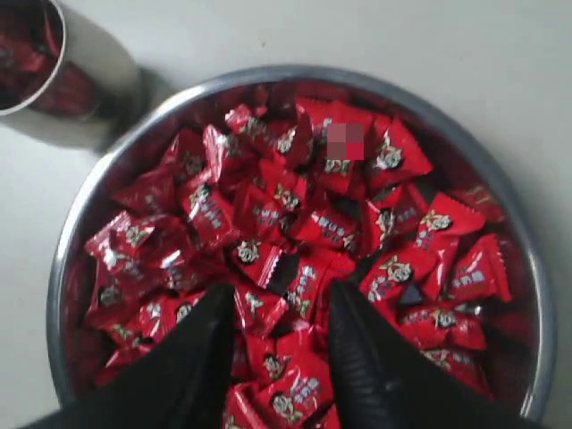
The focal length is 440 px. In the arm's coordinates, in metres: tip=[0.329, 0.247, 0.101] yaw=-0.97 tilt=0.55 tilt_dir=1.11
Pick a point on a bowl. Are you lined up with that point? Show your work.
Bowl: at (71, 259)
Spot straight below the gripper: (341, 282)
Offset right in the image ≈ -0.133 m
Offset up in the image ≈ 0.009 m
Image right, in the arm's axes = (cos(yaw), sin(yaw)) = (cos(-0.97), sin(-0.97)) = (0.565, -0.825)
Image up, in the arm's axes = (-sin(yaw), cos(yaw)) = (0.825, 0.565)
Move = offset right × image right + offset up × image up = -0.133 × (0.565, -0.825) + 0.009 × (0.825, 0.565) = (-0.068, 0.115) m
New position = tip + move = (0.329, 0.247) + (-0.068, 0.115) = (0.261, 0.362) m
Distance to move = √((-0.068)² + 0.115²) = 0.134 m
Lined up (within 0.02 m)? 0.134 ≥ 0.02, so no
